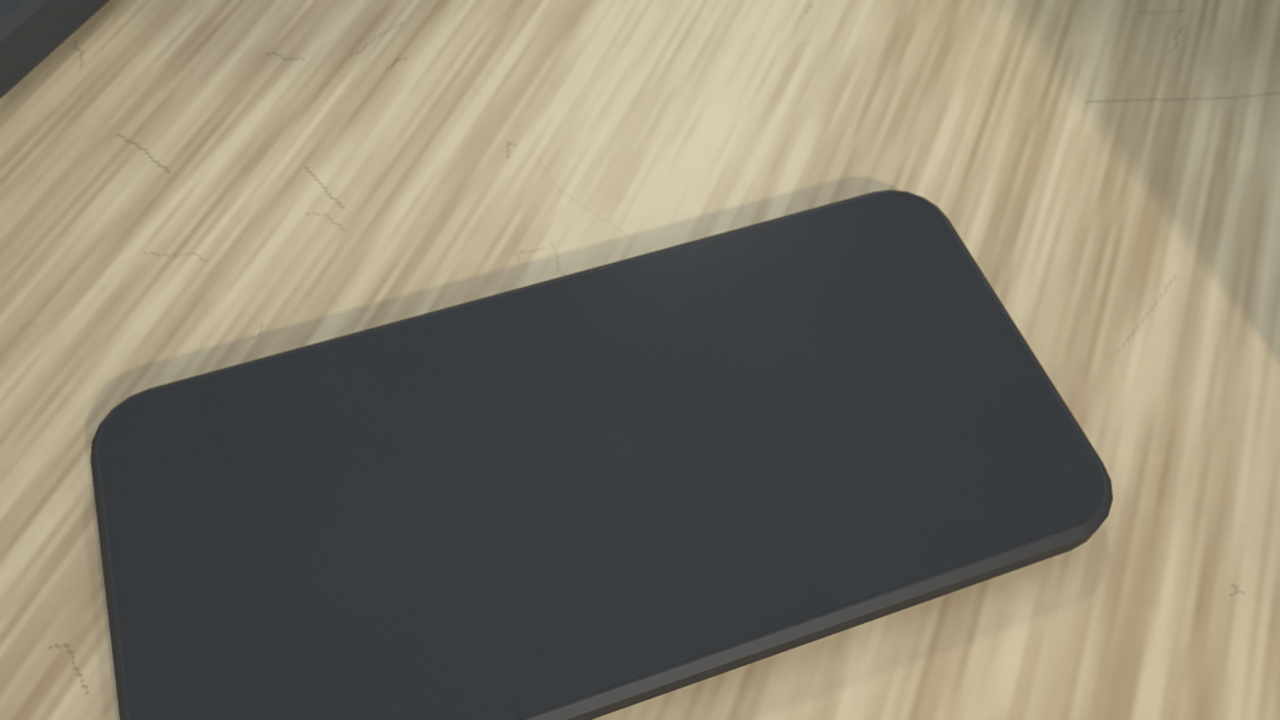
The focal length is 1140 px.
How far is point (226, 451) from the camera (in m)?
0.19
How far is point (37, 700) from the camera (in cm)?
17.5
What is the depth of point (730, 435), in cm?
19.3
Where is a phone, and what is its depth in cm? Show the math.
Location: (588, 482)
Edges: (109, 624), (1044, 371)
Span in the image = sqrt((1044 - 109)^2 + (624 - 371)^2) = 969 px
Physical span ≈ 16.0 cm
Distance from the camera = focal length * physical span / span in the image = 1140 * 16.0 / 969 = 18.8 cm
